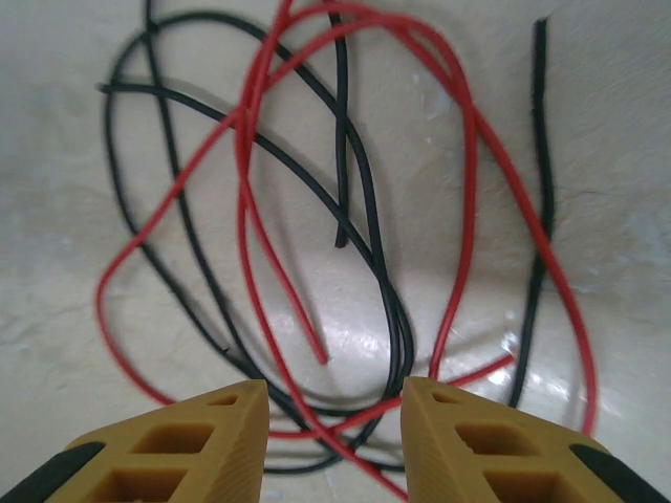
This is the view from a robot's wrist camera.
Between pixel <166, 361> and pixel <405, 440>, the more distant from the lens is pixel <166, 361>.
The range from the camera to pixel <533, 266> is 0.120 metres.
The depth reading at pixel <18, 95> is 0.177 metres.
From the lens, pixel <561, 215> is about 0.116 metres away.
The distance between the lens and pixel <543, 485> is 0.060 metres.
